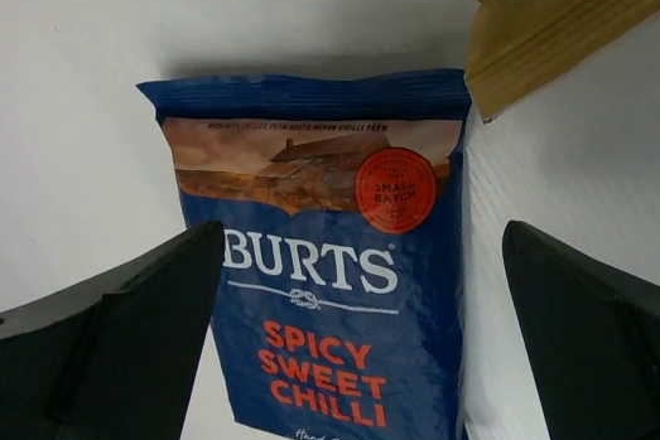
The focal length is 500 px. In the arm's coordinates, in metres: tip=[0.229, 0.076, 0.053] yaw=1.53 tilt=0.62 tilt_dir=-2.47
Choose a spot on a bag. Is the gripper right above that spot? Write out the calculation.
Bag: at (330, 182)
Going straight down, the gripper lands at: (388, 203)
Offset right in the image ≈ -0.022 m
Offset up in the image ≈ 0.004 m
Image right, in the arm's axes = (cos(yaw), sin(yaw)) = (cos(1.53), sin(1.53)) = (0.041, 0.999)
Image up, in the arm's axes = (-sin(yaw), cos(yaw)) = (-0.999, 0.041)
Move = offset right * image right + offset up * image up = -0.022 * (0.041, 0.999) + 0.004 * (-0.999, 0.041) = (-0.005, -0.022) m
Target = tip + move = (0.229, 0.076) + (-0.005, -0.022) = (0.224, 0.054) m
Distance to move = sqrt((-0.005)^2 + (-0.022)^2) = 0.023 m
Lined up (within 0.02 m)? 0.023 >= 0.02, so no
